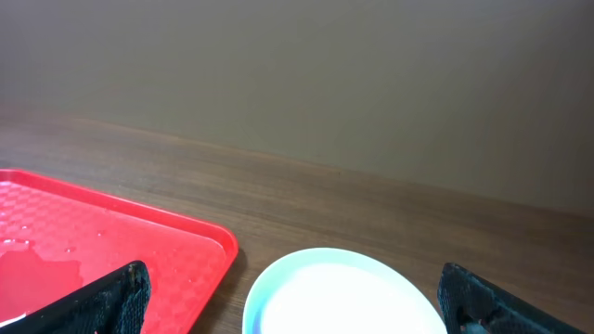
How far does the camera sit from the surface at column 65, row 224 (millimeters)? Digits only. 367
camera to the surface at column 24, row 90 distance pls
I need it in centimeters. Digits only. 71.5
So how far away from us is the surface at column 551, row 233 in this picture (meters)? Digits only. 0.498
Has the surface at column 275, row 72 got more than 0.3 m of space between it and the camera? Yes.
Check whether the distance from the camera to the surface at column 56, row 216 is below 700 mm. Yes.
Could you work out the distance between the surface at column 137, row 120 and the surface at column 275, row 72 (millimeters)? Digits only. 345
